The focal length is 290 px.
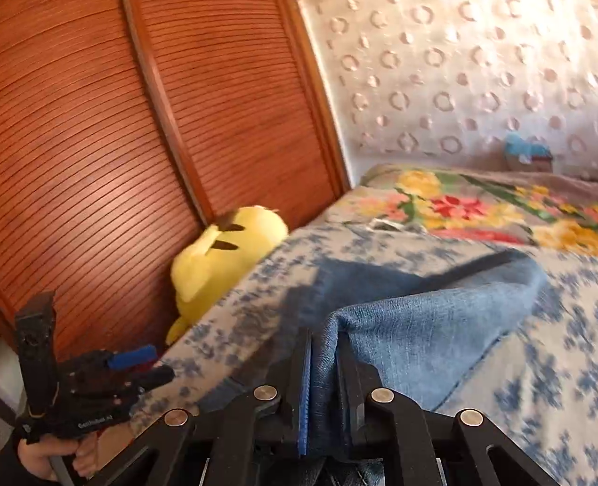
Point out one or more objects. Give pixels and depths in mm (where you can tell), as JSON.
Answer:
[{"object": "jeans", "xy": [423, 322]}, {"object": "flowered blanket", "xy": [493, 214], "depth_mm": 876}]

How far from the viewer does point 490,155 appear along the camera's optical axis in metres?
1.600

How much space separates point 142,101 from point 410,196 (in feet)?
3.425

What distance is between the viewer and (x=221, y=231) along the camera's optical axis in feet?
2.668

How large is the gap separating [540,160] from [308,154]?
139.1 centimetres

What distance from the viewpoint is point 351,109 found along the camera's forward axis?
2077 mm

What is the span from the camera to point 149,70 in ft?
2.184

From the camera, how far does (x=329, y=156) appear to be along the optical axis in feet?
4.457

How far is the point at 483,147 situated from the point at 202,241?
72.41 inches

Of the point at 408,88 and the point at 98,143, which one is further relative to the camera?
the point at 408,88

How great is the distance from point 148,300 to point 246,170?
54.7 centimetres

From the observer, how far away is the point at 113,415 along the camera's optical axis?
0.171 m

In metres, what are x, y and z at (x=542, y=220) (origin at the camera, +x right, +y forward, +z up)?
(0.843, 0.749, 0.096)

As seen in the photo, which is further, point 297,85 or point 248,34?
point 297,85

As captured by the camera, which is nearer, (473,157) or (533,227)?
(533,227)

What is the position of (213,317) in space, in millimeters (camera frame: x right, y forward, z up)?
(-132, 421, -112)

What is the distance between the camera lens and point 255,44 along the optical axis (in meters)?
0.936

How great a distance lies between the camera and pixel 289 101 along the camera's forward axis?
1.117 meters
